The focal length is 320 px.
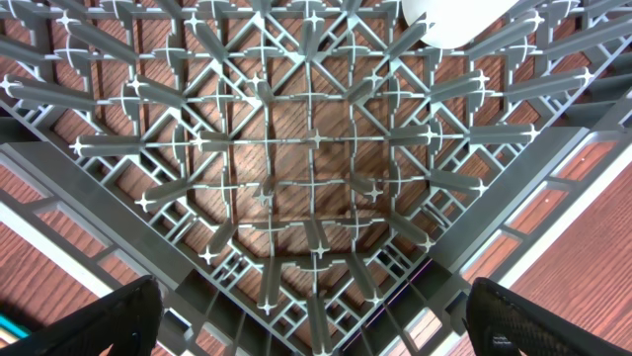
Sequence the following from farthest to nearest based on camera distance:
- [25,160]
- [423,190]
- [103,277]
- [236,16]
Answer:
[423,190]
[236,16]
[25,160]
[103,277]

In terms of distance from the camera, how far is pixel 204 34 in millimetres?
213

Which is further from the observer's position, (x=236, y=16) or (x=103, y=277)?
(x=236, y=16)

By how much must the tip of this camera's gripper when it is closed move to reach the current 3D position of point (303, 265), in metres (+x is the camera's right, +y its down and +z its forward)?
(-0.008, 0.044, 0.190)

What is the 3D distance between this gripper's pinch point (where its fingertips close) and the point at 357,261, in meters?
0.186

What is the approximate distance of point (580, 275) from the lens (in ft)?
1.088

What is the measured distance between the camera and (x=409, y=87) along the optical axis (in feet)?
0.944

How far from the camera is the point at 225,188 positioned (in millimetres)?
275

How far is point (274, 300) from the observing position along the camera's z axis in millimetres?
233

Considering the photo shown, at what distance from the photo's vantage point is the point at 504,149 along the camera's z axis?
0.294 metres

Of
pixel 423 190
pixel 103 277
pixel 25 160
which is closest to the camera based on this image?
pixel 103 277

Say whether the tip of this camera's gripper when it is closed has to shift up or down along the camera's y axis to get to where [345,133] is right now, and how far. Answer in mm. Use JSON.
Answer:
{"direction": "up", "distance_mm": 75}

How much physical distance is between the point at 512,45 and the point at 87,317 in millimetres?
329

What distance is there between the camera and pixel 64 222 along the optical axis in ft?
0.950

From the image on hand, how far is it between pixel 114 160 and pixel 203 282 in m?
0.133

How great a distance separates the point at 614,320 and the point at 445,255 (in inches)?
9.24

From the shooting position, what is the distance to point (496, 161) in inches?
11.56

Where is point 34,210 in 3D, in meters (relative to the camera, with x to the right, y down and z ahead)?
(-0.183, 0.022, 0.208)

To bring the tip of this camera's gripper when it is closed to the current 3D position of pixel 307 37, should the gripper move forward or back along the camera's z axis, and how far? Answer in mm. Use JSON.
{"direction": "forward", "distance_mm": 129}

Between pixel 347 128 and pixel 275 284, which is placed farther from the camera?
pixel 347 128

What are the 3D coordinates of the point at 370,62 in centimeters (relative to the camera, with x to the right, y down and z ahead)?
(5.1, -10.2, 28.5)

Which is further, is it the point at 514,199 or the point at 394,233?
the point at 394,233

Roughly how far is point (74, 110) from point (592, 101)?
1.495ft

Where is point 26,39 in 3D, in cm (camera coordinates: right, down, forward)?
(-24.9, -11.9, 27.6)

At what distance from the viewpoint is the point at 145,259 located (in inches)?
9.50

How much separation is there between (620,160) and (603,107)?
0.248 feet

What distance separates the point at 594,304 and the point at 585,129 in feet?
0.682
